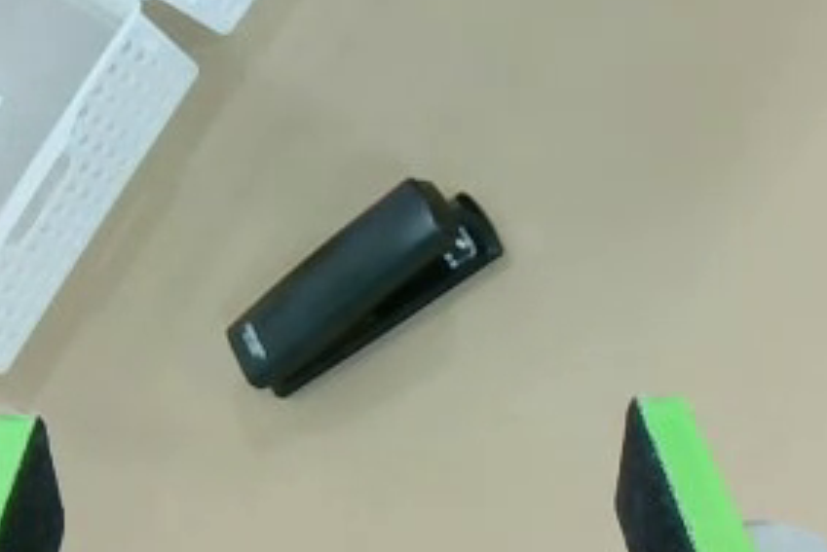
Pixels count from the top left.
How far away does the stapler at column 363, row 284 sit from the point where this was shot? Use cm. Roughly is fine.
42cm

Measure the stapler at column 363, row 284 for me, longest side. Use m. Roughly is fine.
0.12m

